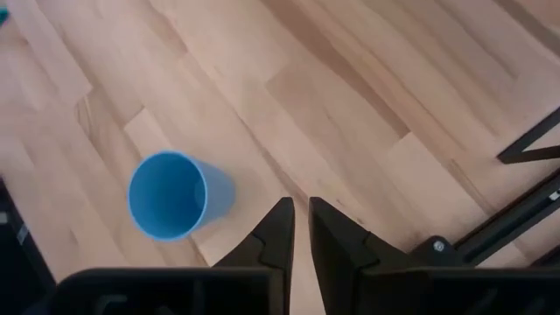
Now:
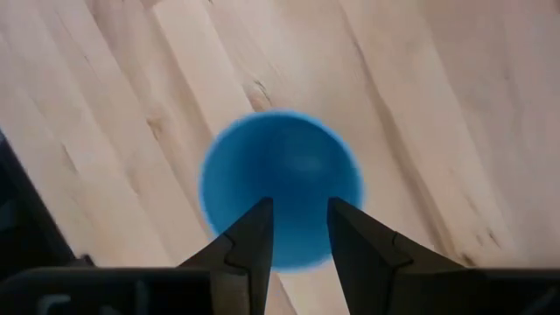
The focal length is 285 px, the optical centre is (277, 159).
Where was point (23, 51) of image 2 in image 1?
[46, 170]
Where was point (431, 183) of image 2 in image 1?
[309, 192]
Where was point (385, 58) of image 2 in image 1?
[259, 123]
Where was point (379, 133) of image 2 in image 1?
[267, 168]
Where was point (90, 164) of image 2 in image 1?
[87, 236]
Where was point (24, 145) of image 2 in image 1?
[42, 234]
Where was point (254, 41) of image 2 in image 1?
[183, 132]
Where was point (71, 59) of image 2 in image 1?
[75, 167]
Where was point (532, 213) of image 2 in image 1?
[377, 196]
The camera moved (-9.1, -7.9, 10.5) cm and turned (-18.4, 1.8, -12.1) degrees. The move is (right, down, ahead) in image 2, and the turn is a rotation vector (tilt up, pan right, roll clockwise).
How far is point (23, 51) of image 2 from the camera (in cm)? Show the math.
Match in image 1: (46, 170)
Lens distortion: small
Corrected for the turn = (46, 170) rotated by (18.4, -1.8, 12.1) degrees = (27, 20)
Parallax in y = 20 - 51 = -31 px
Pixels from centre = 20 - 159 = -139 px
Depth = (focal length * move down - pixels from centre * move ahead) / parallax = (285 * (-7.9) - (-139) * 10.5) / (-31) = (-2251.5 - (-1459.5)) / (-31) = -792 / (-31) = 25.5 cm
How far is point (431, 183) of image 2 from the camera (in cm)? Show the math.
Match in image 1: (309, 192)
Lens distortion: small
Corrected for the turn = (309, 192) rotated by (18.4, -1.8, 12.1) degrees = (302, 105)
Parallax in x = 302 - 431 = -129 px
Pixels from centre = 302 - 277 = 25 px
Depth = (focal length * move right - pixels from centre * move ahead) / parallax = (285 * (-9.1) - 25 * 10.5) / (-129) = (-2593.5 - 262.5) / (-129) = -2856 / (-129) = 22.1 cm
